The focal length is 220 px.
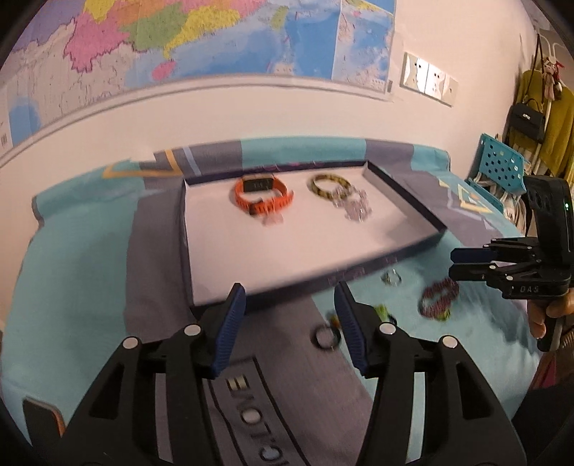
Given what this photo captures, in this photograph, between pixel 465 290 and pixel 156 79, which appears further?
pixel 156 79

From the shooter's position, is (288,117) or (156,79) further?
(288,117)

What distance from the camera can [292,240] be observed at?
23.4cm

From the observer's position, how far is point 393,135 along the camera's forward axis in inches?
17.45

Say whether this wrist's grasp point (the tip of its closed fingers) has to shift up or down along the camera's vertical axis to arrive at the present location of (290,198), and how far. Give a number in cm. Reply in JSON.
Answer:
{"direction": "up", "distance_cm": 7.6}

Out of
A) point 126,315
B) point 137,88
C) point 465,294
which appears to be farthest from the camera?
point 137,88

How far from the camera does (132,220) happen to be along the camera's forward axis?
0.760 feet

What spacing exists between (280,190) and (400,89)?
376mm

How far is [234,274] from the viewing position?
193 millimetres

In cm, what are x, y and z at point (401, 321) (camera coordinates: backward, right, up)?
(-16.9, 10.2, -8.2)

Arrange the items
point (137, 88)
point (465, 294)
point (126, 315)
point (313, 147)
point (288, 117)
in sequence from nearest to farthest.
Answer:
point (126, 315) < point (465, 294) < point (137, 88) < point (288, 117) < point (313, 147)

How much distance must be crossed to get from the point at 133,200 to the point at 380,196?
1.243 ft

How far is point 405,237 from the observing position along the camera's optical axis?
256 mm

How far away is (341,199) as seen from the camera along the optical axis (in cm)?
29.9

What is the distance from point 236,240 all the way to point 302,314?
0.102 meters

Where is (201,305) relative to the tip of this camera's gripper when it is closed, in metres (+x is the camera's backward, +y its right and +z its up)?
(-0.005, -0.059, -0.016)

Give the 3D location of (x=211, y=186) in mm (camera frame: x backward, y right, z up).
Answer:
(-276, -102, 60)

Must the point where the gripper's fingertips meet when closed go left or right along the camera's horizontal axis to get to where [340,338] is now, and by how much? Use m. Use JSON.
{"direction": "right", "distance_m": 0.041}

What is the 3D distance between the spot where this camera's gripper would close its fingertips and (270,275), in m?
0.068

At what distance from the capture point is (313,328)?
0.536 feet

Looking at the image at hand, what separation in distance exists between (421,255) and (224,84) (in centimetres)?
36.3

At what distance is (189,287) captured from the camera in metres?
0.150

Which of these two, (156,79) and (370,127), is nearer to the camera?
(156,79)

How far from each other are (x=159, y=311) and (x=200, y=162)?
24.1 cm

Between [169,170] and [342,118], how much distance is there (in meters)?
0.325

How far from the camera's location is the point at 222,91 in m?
0.277

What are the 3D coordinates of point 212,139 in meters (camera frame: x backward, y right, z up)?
(-0.321, -0.124, 0.148)
